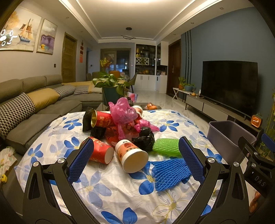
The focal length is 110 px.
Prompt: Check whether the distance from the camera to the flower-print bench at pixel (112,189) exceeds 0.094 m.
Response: yes

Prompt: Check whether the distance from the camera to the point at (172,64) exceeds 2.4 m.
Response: yes

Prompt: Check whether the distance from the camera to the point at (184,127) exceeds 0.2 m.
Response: yes

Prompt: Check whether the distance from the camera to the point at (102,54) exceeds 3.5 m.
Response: yes

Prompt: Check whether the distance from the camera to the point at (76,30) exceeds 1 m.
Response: yes

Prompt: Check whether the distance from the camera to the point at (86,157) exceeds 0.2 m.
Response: no

